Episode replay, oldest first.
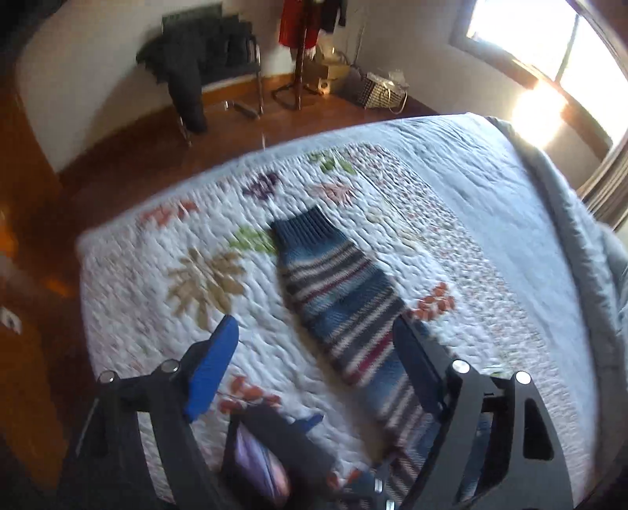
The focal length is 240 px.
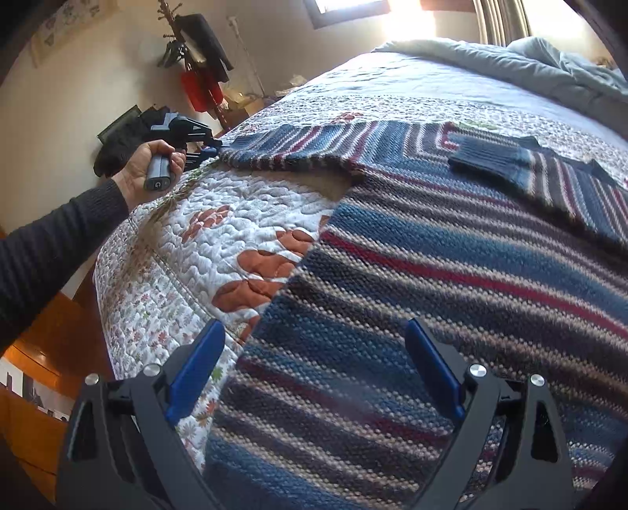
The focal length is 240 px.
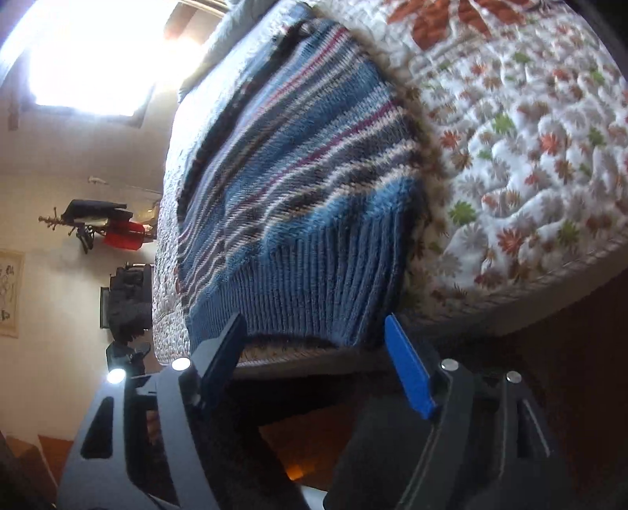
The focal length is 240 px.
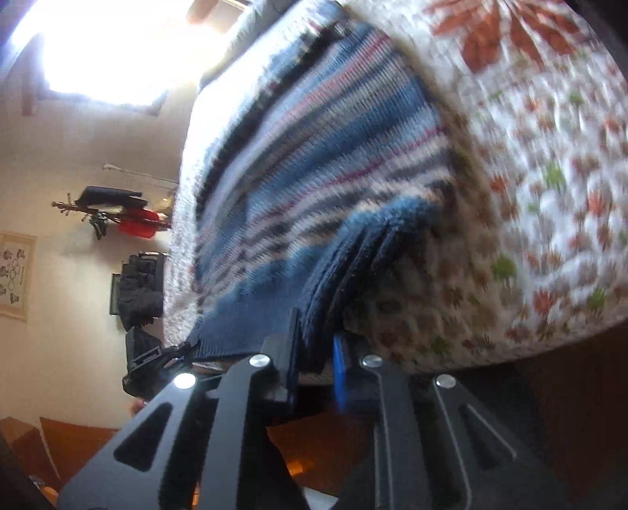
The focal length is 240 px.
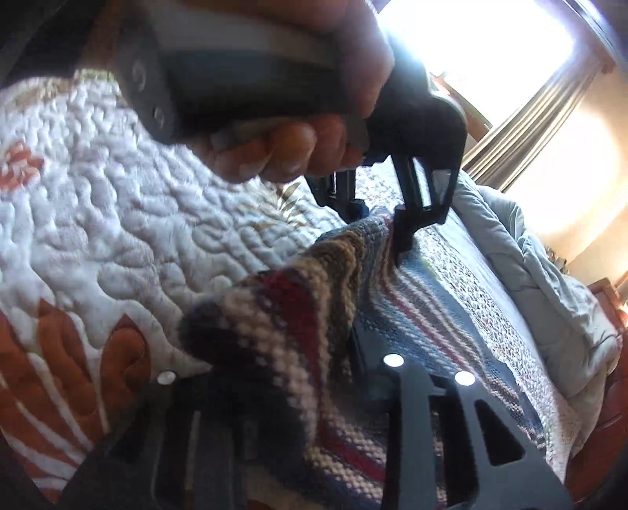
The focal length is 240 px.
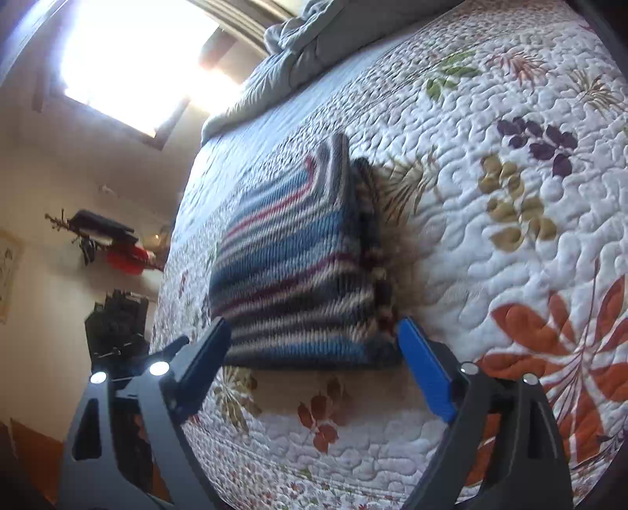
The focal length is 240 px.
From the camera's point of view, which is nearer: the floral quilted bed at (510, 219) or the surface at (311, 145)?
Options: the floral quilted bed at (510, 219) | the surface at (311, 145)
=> the floral quilted bed at (510, 219)
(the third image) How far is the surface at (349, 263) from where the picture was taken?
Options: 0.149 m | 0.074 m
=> 0.149 m
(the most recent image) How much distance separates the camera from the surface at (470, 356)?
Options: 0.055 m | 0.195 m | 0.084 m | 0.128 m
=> 0.128 m
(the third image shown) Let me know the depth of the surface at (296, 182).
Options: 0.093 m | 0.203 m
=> 0.203 m
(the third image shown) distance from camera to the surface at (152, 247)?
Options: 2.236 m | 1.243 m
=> 2.236 m
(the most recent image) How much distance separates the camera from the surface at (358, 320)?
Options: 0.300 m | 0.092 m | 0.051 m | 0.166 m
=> 0.166 m
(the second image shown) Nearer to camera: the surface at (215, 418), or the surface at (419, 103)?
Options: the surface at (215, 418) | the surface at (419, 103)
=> the surface at (215, 418)
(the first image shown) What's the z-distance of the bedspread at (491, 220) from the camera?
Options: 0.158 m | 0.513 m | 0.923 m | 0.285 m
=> 0.513 m
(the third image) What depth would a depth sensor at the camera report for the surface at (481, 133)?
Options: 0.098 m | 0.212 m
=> 0.098 m
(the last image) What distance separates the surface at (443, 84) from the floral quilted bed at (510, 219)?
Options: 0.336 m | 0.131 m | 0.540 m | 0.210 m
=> 0.210 m
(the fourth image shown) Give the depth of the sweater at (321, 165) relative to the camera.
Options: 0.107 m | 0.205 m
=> 0.205 m
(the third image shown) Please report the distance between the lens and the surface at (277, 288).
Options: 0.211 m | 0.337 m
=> 0.211 m
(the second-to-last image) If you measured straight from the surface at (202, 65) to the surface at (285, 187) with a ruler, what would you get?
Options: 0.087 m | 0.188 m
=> 0.188 m
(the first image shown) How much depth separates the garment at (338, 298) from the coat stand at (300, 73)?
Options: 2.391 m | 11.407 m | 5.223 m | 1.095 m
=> 1.095 m
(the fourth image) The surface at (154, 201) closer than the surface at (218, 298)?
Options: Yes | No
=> No
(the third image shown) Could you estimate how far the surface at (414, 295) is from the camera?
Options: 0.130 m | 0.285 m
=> 0.130 m
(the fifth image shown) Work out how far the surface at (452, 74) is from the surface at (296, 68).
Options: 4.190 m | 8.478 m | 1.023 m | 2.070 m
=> 2.070 m
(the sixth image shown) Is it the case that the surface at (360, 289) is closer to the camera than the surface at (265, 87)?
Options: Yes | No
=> Yes
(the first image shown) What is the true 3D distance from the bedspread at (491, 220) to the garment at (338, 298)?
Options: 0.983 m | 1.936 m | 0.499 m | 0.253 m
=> 0.499 m
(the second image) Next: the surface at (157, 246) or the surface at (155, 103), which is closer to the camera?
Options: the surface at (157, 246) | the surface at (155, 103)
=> the surface at (157, 246)
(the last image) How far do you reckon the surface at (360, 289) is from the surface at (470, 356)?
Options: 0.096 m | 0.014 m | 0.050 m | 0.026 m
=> 0.096 m
